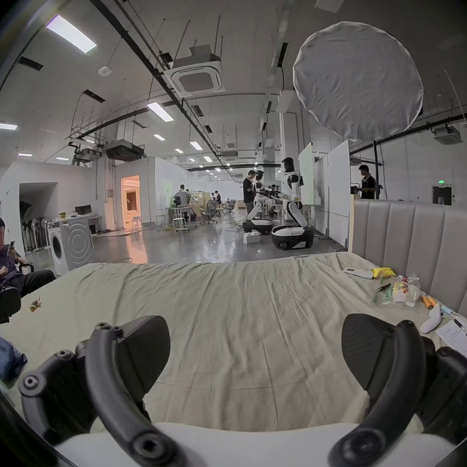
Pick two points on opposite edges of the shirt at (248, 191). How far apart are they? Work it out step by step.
Actual size ≈ 64.7 cm
Endpoints: (247, 178), (249, 202)
Apparent size = √((249 - 247)² + (202 - 178)²) = 24 px
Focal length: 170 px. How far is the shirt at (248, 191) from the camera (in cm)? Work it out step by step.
Distance = focal length · actual size / apparent size = 170 · 64.7 / 24 = 458.3 cm
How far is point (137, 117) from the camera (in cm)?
467.4
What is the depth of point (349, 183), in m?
2.35
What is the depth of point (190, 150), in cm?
693.5
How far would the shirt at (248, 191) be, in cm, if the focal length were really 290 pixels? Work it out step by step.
Distance = focal length · actual size / apparent size = 290 · 64.7 / 24 = 781.8 cm
